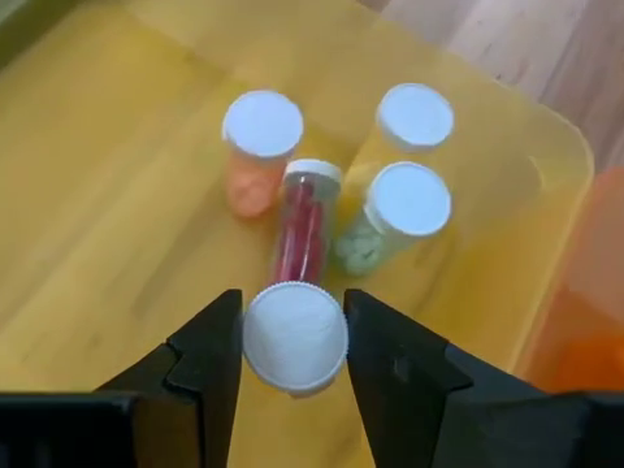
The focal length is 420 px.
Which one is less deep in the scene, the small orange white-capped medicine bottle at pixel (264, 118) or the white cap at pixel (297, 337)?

the white cap

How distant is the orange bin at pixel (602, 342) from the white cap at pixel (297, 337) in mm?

178mm

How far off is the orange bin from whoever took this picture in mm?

189mm

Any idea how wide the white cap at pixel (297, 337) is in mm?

23mm

